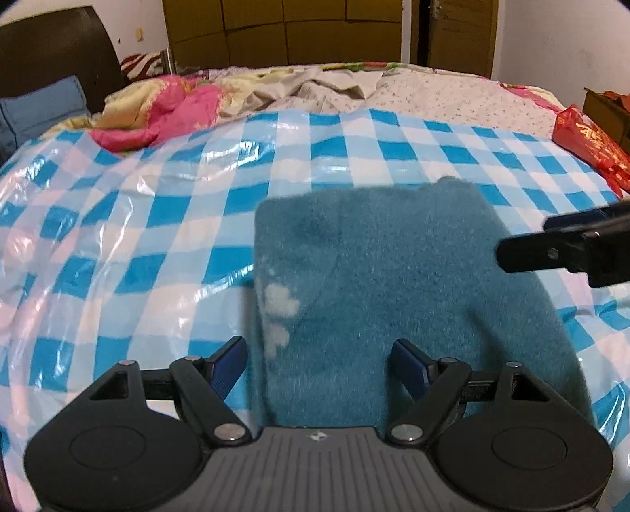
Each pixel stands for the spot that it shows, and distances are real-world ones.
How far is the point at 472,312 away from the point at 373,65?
1.094 m

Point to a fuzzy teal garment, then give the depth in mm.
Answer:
(396, 275), 183 mm

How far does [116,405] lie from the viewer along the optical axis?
0.059 metres

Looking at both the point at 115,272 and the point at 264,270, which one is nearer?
the point at 264,270

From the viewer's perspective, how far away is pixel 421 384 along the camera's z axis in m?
0.102

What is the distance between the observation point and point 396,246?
0.646 feet

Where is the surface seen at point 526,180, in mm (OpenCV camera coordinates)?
(351, -131, 402)

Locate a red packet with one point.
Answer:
(594, 150)

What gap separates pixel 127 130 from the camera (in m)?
0.578

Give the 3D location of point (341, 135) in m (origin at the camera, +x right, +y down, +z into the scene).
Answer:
(0.041, -0.192, 0.453)

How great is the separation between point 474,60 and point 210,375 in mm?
3111

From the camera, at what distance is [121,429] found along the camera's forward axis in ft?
0.165

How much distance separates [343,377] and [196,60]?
7.541 feet

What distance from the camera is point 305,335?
0.150 meters

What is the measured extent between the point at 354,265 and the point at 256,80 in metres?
0.909

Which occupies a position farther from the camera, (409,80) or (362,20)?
(362,20)

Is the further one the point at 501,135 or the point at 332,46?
the point at 332,46

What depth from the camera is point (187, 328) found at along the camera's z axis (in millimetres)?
228

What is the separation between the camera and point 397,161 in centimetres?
42.0
